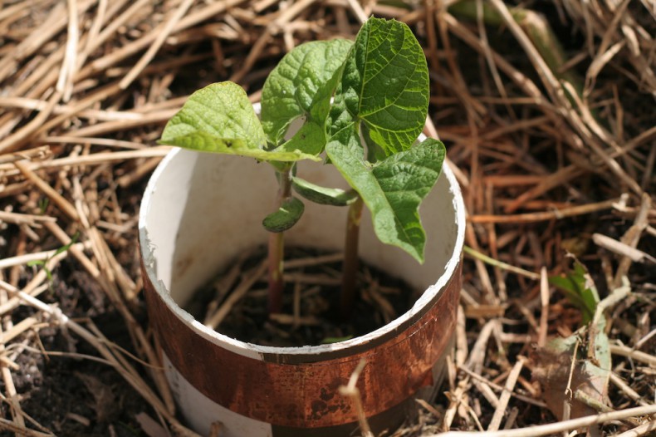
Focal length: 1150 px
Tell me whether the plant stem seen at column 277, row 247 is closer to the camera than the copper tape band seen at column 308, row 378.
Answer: no
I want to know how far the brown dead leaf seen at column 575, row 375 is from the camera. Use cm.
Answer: roughly 41.0 cm
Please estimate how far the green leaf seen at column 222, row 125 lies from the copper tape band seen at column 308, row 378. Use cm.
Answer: roughly 8.3 cm
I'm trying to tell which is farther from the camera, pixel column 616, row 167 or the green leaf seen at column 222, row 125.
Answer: pixel column 616, row 167
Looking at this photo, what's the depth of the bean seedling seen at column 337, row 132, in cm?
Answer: roughly 37.0 cm
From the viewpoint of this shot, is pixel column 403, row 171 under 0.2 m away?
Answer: no
